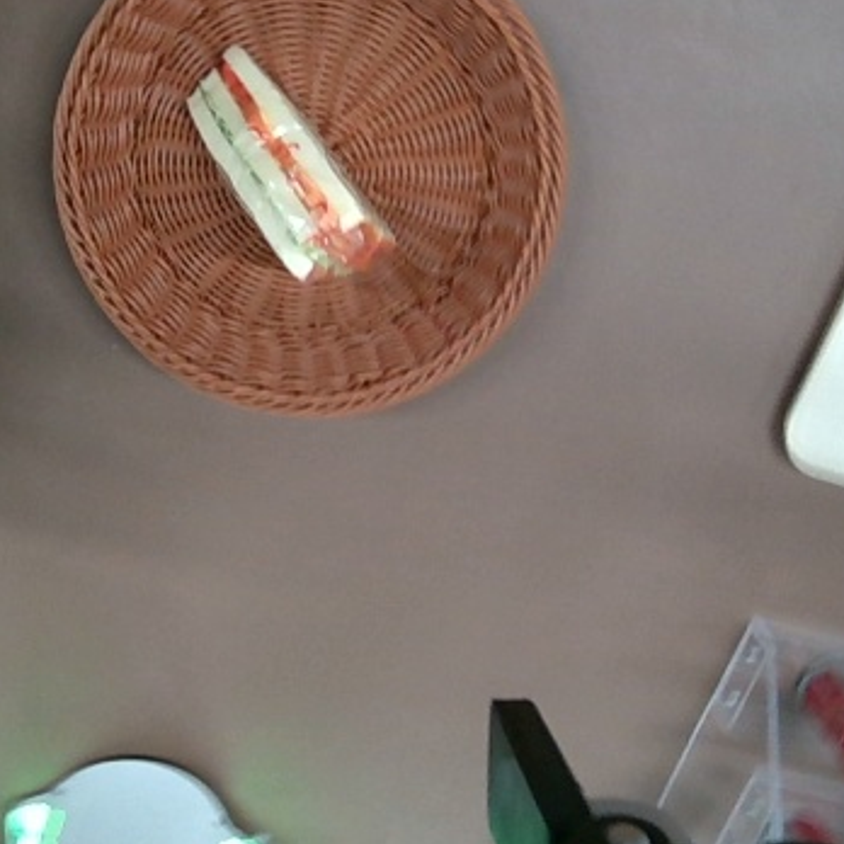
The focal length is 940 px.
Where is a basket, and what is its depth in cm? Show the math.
Pixel: (445, 301)
Opposite edges: (54, 160), (563, 160)
Span in pixels = 563 - 54 = 509 px
Real span ~ 29.0 cm
Depth = focal length * real span / span in pixels = 940 * 29.0 / 509 = 53.6 cm
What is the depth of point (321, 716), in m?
0.716
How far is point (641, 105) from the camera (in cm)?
58.6
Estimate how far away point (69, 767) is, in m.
0.725
